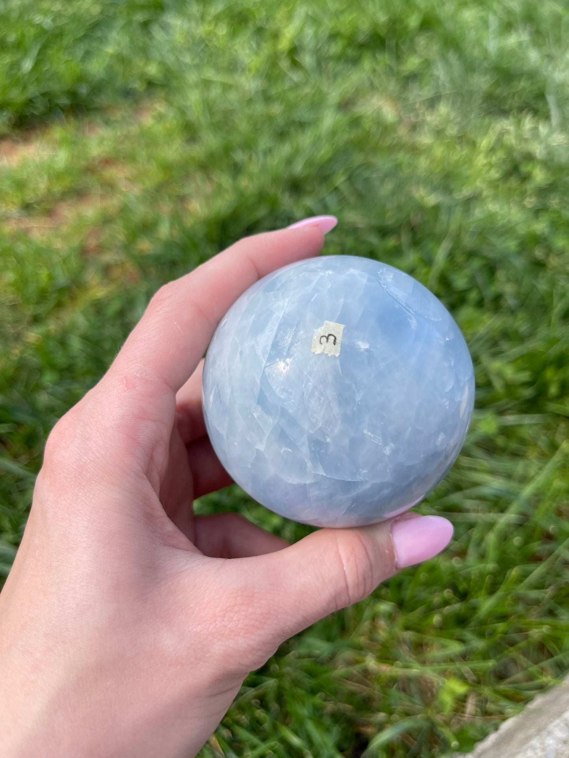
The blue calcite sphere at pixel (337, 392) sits 202 mm from the camera.
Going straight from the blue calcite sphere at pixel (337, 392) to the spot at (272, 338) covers 24 mm.
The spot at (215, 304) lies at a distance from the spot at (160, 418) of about 48 mm.
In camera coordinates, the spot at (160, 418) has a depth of 230 mm.
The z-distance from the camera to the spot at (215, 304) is 259 mm.
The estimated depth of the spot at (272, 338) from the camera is 211 mm.
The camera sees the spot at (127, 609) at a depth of 200 mm.
